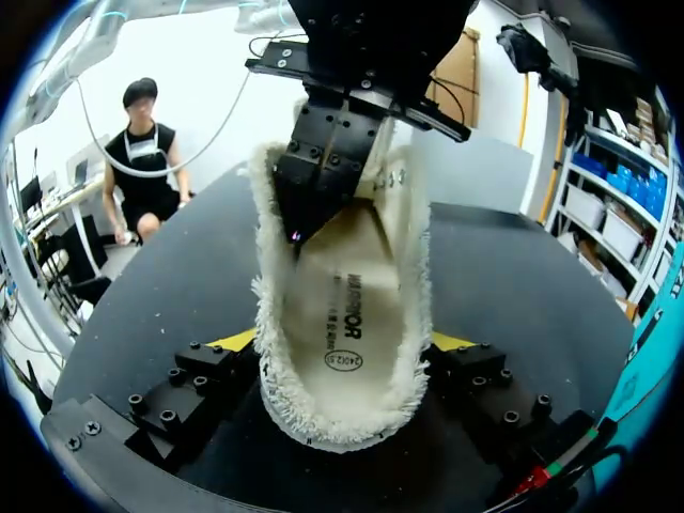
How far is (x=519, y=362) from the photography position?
10.6cm

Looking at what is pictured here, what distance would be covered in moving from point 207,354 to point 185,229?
0.759 ft

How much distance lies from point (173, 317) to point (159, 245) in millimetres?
131

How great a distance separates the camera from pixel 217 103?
1.13 meters

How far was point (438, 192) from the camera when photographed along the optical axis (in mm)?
352

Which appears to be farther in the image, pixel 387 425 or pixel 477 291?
pixel 477 291

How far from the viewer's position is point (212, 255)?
19.0cm

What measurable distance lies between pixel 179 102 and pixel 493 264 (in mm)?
1956

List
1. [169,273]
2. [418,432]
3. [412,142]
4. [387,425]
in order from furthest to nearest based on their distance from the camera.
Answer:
1. [412,142]
2. [169,273]
3. [418,432]
4. [387,425]

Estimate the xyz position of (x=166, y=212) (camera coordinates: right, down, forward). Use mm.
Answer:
(-958, -227, 951)

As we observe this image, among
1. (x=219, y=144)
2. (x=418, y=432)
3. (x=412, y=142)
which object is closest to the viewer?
(x=418, y=432)

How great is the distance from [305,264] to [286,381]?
0.09 m

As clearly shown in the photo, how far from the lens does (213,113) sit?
3.837 feet

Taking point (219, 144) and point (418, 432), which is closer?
point (418, 432)

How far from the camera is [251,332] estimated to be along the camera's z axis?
9.5cm

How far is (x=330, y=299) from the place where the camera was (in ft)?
0.42

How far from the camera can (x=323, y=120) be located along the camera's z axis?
0.344 feet

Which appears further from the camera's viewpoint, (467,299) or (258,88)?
(258,88)

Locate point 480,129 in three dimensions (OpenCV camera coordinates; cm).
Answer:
(103.8, -92.9, 127.9)

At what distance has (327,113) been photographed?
103mm

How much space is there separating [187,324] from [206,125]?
1.68m

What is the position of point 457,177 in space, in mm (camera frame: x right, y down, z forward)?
(199, -130, 337)

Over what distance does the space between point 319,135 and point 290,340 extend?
10.5 centimetres
